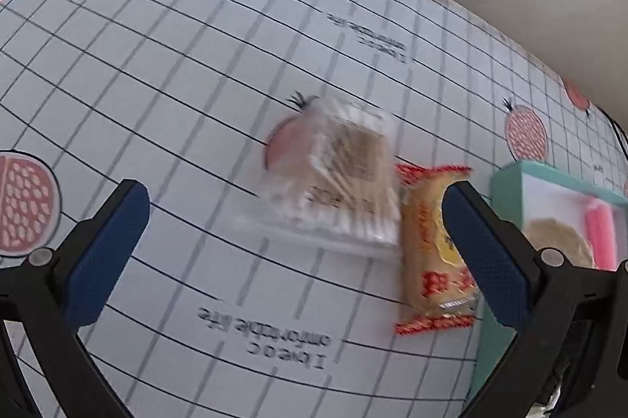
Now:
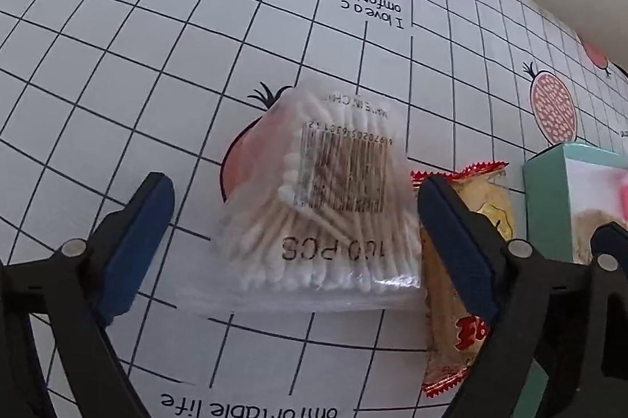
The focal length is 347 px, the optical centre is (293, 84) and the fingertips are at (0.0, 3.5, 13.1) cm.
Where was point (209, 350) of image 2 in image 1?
[242, 275]
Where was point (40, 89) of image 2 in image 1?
[131, 76]
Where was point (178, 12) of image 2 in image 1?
[239, 33]
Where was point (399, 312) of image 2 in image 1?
[382, 263]
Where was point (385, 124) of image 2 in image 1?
[383, 127]
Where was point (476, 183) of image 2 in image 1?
[444, 178]
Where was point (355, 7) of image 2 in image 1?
[369, 43]
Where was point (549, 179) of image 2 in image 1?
[510, 189]
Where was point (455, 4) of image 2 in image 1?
[450, 46]
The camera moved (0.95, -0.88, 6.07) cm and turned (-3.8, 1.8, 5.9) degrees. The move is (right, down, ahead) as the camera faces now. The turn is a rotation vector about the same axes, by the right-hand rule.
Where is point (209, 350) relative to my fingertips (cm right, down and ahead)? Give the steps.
Same point in image 1: (242, 275)
Lens distortion: too large to triangulate
Depth by eye ~ 9.3 cm
Right of the camera ~ -3.0 cm
Down from the camera ~ 9.4 cm
From the fingertips = (right, down, depth) - fingertips = (-3.0, 9.4, 9.3) - (0.0, 3.5, 13.1) = (-3.0, 5.9, -3.8) cm
Between the fingers? no
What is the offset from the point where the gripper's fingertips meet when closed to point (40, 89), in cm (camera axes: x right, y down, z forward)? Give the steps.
Same point in image 1: (131, 76)
Lens distortion: too large to triangulate
Depth by eye ~ 12.2 cm
Right of the camera ~ -11.0 cm
Down from the camera ~ 0.2 cm
From the fingertips = (right, down, depth) - fingertips = (-11.0, 0.2, 12.2) - (0.0, 3.5, 13.1) = (-11.0, -3.3, -0.9) cm
Between the fingers? no
